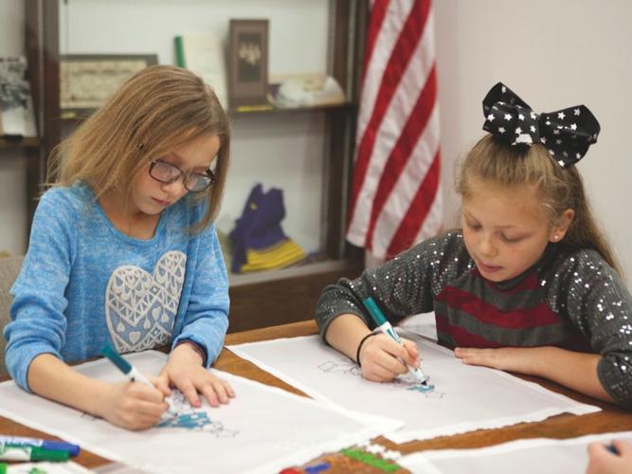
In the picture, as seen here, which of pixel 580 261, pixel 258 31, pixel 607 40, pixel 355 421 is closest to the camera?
pixel 355 421

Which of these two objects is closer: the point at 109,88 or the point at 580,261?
the point at 580,261

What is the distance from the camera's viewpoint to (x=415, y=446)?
131 centimetres

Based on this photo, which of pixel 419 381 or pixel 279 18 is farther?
pixel 279 18

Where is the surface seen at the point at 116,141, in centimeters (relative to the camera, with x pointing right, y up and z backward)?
(-35, 17, -163)

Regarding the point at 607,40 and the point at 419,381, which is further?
the point at 607,40

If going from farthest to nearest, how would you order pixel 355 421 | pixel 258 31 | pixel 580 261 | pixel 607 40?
pixel 258 31 > pixel 607 40 > pixel 580 261 > pixel 355 421

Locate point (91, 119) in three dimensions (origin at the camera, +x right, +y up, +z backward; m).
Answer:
(-0.41, 0.22, -1.70)

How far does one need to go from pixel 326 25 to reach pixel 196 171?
2.49 m

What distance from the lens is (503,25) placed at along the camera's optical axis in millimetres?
3548

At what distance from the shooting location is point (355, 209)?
3921 millimetres

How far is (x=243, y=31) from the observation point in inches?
146

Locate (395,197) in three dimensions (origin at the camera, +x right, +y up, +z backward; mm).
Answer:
(328, 162, -3827)

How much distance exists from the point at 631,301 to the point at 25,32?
7.79 ft

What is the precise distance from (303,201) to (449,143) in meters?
0.70

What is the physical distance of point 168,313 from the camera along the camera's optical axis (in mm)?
1782

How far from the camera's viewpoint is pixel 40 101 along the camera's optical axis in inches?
126

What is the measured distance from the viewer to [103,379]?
1490mm

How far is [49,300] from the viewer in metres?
1.55

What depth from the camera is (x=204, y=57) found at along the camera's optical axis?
3635 mm

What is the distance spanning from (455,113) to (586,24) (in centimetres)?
74

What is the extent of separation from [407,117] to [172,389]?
97.4 inches

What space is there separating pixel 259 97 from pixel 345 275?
36.2 inches
